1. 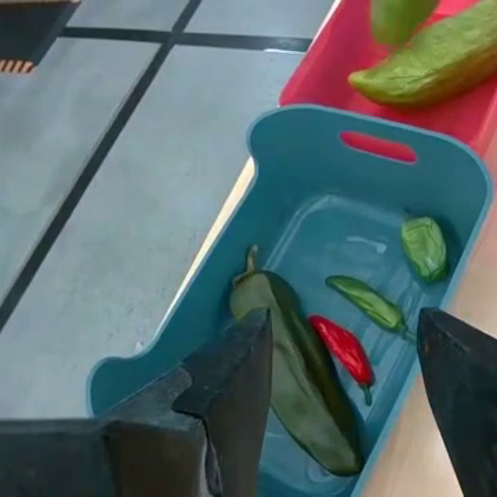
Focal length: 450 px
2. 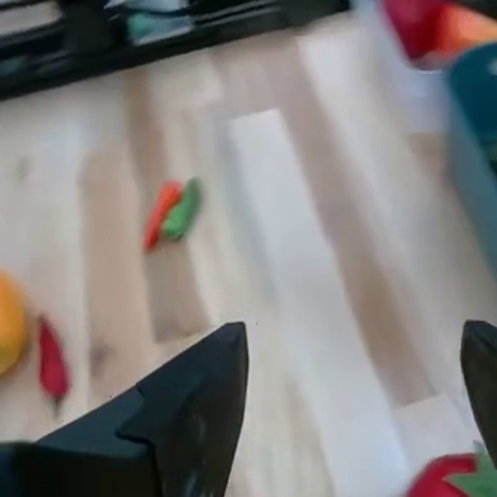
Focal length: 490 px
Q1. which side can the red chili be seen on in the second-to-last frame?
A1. Right

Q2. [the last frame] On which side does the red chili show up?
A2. Left

